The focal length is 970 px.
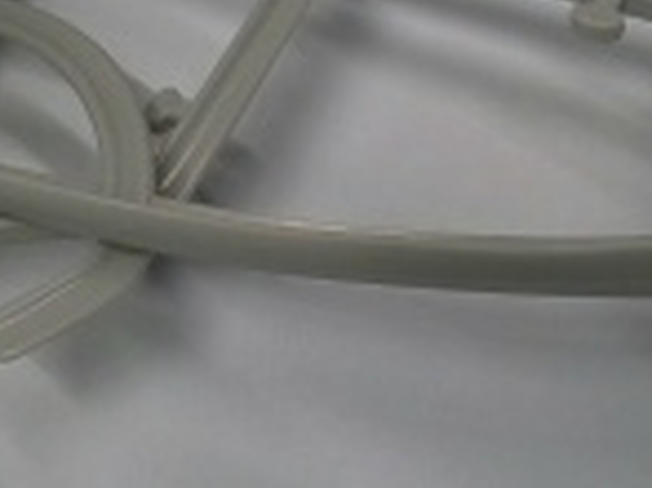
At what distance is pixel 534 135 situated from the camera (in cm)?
20.4

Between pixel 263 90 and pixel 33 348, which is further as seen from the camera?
pixel 263 90

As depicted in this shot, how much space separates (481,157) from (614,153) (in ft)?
0.089

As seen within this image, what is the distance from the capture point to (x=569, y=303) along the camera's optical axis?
0.589 feet

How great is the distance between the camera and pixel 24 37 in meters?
0.222

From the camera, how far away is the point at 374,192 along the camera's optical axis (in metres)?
0.200

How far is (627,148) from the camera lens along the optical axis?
0.654ft

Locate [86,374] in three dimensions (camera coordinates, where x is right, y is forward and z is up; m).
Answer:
(-0.045, 0.183, -0.025)

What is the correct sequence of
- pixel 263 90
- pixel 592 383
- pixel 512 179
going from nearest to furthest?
1. pixel 592 383
2. pixel 512 179
3. pixel 263 90

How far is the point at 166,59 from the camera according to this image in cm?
23.0

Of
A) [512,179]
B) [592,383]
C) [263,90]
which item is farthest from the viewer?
[263,90]

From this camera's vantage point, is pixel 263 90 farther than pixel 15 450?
Yes

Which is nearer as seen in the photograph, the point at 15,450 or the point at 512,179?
the point at 15,450

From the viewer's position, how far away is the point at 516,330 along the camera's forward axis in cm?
17.8

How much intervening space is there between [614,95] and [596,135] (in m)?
0.012

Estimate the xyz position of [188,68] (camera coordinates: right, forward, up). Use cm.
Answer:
(-3.2, 22.7, 4.1)

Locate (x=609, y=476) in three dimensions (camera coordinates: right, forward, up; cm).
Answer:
(4.7, 15.9, -3.9)

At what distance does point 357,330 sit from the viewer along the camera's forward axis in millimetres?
182

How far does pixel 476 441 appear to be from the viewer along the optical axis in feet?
0.544

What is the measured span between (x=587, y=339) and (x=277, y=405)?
0.058m

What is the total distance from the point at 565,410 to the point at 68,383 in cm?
9.2

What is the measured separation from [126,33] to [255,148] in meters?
0.053

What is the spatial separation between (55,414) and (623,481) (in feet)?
0.334
